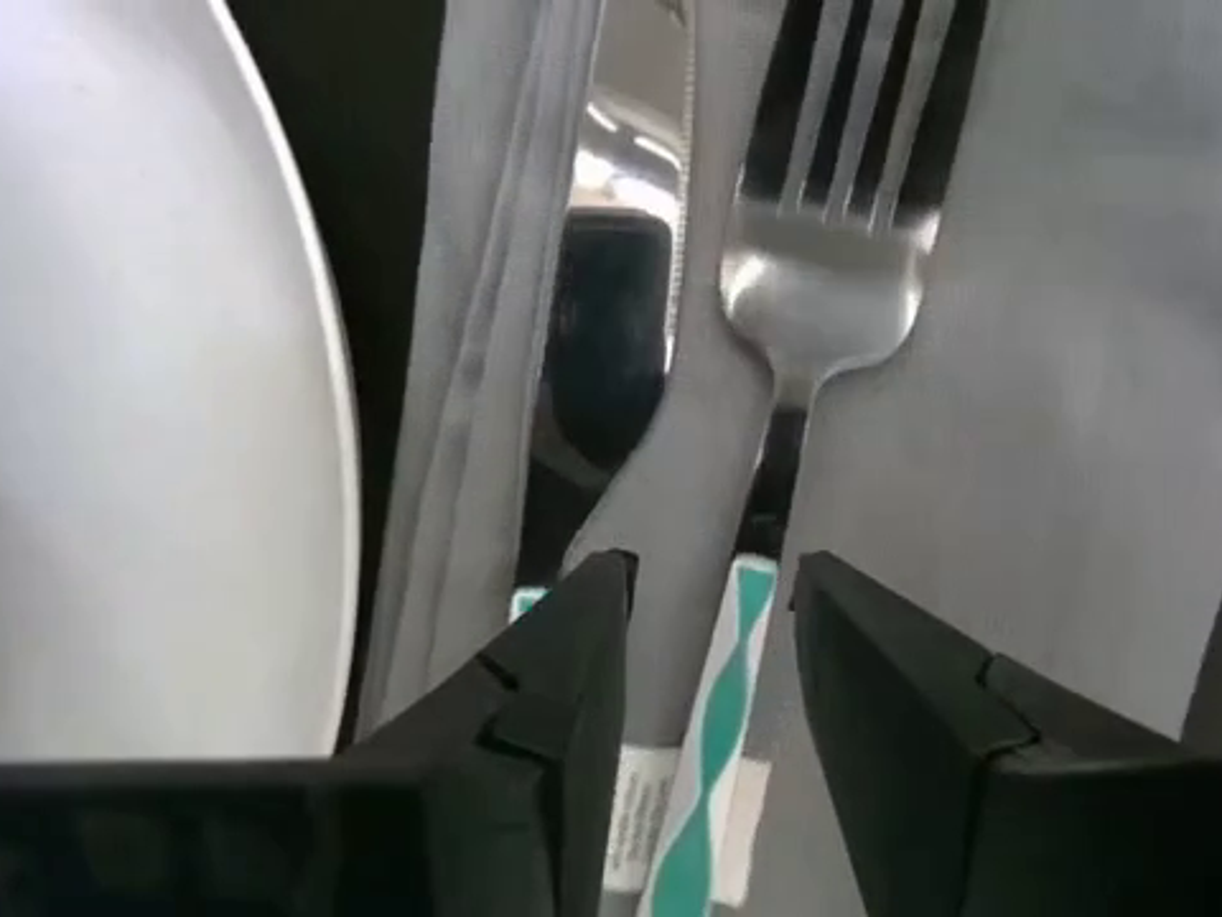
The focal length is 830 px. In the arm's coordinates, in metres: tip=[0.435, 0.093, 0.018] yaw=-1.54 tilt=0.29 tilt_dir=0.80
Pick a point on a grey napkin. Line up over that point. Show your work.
Grey napkin: pixel (1162, 385)
Spot straight below the gripper: (745, 561)
Gap right in the image ≈ 0.058 m
Gap up in the image ≈ 0.027 m
Image right, in the arm's axes = (cos(yaw), sin(yaw)) = (cos(-1.54), sin(-1.54)) = (0.031, -1.000)
Image up, in the arm's axes = (-sin(yaw), cos(yaw)) = (1.000, 0.031)
Move = gap right · image right + gap up · image up = 0.058 · (0.031, -1.000) + 0.027 · (1.000, 0.031) = (0.029, -0.057) m
Target = tip + move = (0.435, 0.093) + (0.029, -0.057) = (0.464, 0.036) m
Distance to move = √(0.029² + (-0.057)²) = 0.064 m
Lined up before the move (within 0.02 m)? 0.064 ≥ 0.02, so no
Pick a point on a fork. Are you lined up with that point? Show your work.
Fork: pixel (818, 230)
Spot straight below the gripper: (745, 561)
Gap right in the image ≈ 0.011 m
Gap up in the image ≈ 0.050 m
Image right, in the arm's axes = (cos(yaw), sin(yaw)) = (cos(-1.54), sin(-1.54)) = (0.031, -1.000)
Image up, in the arm's axes = (-sin(yaw), cos(yaw)) = (1.000, 0.031)
Move = gap right · image right + gap up · image up = 0.011 · (0.031, -1.000) + 0.050 · (1.000, 0.031) = (0.050, -0.009) m
Target = tip + move = (0.435, 0.093) + (0.050, -0.009) = (0.485, 0.084) m
Distance to move = √(0.050² + (-0.009)²) = 0.051 m
Lined up (within 0.02 m)? 0.051 ≥ 0.02, so no
